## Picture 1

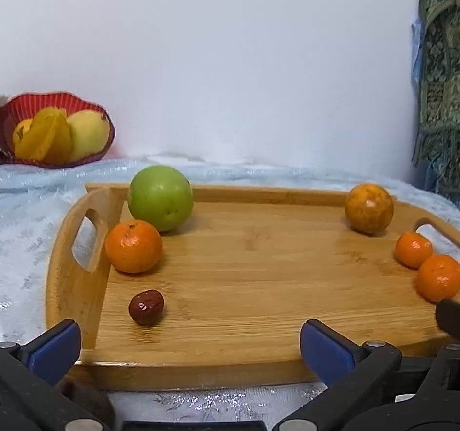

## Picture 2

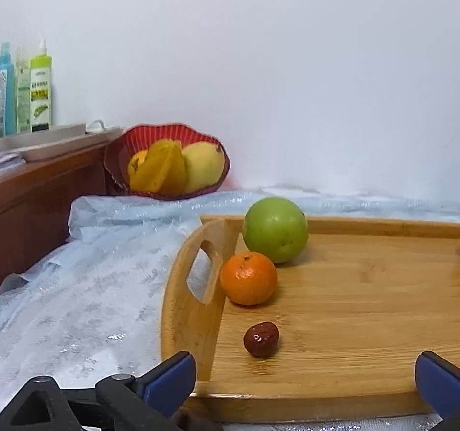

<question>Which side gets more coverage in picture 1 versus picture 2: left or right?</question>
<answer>Right</answer>
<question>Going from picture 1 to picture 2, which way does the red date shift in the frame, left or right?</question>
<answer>Right</answer>
